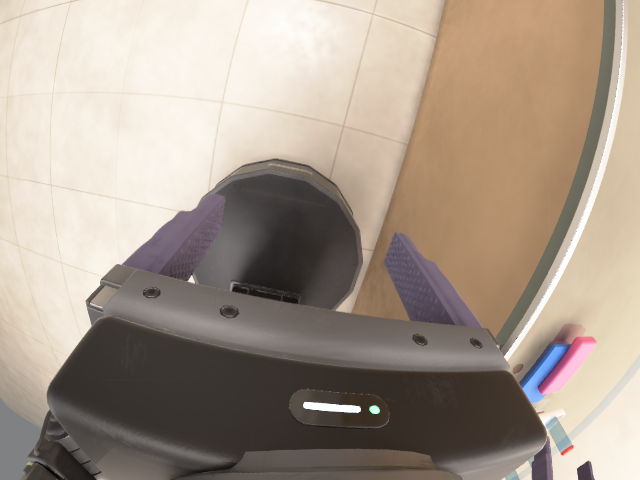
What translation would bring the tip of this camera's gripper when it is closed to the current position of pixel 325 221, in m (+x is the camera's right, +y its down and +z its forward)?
(0.024, -0.049, 0.683)

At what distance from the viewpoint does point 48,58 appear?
28.72 inches

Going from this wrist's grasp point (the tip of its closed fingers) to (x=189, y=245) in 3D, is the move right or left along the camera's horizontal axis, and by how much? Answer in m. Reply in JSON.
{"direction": "left", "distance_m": 0.050}

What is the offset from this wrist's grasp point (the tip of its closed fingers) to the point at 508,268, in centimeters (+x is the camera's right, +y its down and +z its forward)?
(33.4, 5.5, 24.4)

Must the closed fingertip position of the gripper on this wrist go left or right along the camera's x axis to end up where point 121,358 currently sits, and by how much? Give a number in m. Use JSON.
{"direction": "left", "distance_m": 0.030}

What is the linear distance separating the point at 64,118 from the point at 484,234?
1611 mm

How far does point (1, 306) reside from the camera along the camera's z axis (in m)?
1.307

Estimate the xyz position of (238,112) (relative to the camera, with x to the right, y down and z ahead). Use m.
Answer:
(-0.292, -0.457, 0.947)

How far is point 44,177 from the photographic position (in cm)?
96.7

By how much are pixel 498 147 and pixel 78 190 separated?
5.178 feet

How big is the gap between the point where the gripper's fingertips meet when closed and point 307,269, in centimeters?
75.6

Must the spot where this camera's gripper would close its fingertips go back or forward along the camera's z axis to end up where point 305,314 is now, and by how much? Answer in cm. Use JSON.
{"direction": "back", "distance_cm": 11.3}

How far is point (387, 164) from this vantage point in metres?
1.050

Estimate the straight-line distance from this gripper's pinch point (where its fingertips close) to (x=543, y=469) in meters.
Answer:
0.391

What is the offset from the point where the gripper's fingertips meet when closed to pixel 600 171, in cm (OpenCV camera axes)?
(33.1, -7.3, 3.2)

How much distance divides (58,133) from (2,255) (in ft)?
3.782

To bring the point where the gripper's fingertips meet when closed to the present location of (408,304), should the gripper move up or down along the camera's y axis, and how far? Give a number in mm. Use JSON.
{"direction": "down", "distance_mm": 40}

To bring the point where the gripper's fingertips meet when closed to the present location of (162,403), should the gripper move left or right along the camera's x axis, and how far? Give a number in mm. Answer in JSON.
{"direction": "left", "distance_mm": 19}

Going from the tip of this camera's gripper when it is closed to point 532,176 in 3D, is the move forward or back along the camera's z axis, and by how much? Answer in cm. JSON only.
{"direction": "forward", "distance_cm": 21.1}

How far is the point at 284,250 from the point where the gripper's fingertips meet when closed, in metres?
0.726
